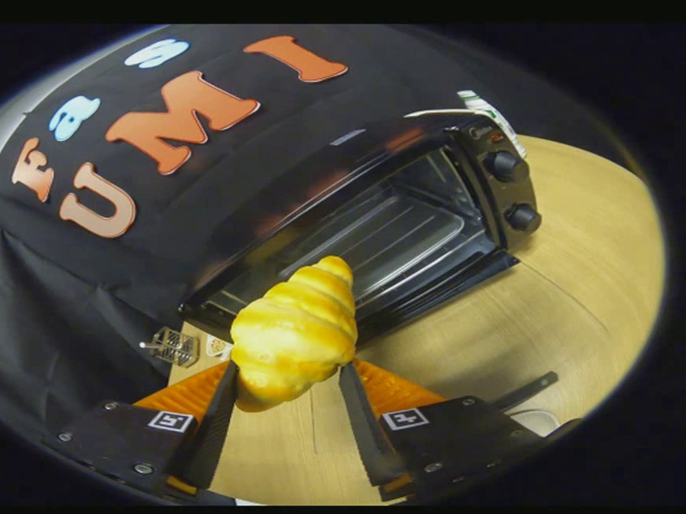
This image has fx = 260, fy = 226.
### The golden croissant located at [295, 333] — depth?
12.1 centimeters

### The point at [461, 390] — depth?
20.3 centimeters

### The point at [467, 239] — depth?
27.7 centimeters

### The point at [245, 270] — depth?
22.3 centimeters

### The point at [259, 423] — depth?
28.4 centimeters

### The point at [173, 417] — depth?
5.8 centimeters

